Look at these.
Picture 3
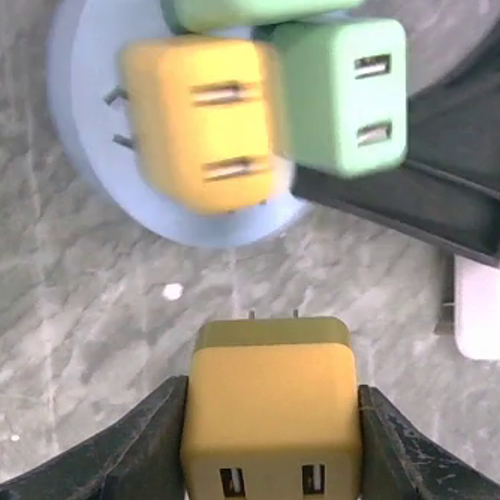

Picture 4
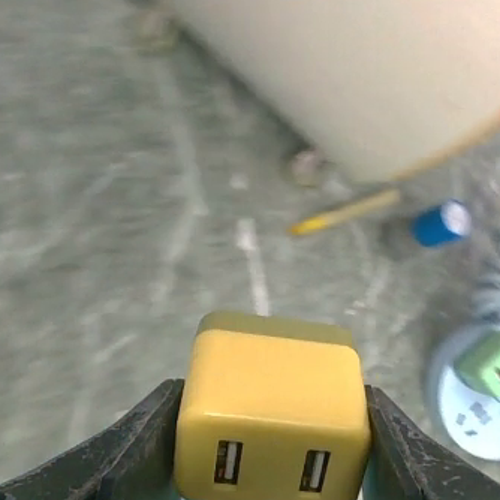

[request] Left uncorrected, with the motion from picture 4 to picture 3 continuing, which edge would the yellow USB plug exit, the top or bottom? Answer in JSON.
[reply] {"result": "top"}
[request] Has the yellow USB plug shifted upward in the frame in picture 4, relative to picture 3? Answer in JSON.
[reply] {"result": "no"}
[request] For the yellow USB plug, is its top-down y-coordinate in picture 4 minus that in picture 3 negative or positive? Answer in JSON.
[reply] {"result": "positive"}
